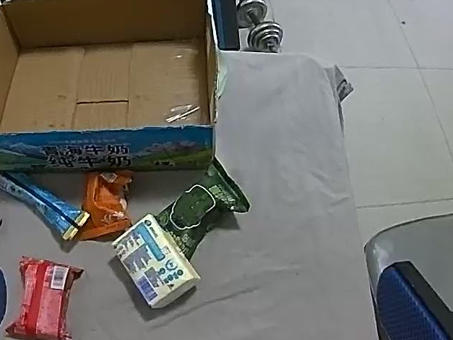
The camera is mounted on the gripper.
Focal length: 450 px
The red pack located at (x=48, y=280) is fixed in place; which horizontal direction should the pale tissue pack located at (x=156, y=264) be shifted to reach it? left
Imagine someone sliding the cardboard box located at (x=84, y=81) over to the pale tissue pack located at (x=156, y=264). Right or left, in the image? right
Considering only the image's vertical axis, to reach the pale tissue pack located at (x=156, y=264), which way does the cardboard box located at (x=84, y=81) need to move? down
Which direction on screen, down or up, brings the red pack located at (x=48, y=280) to the cardboard box located at (x=84, y=81)? up
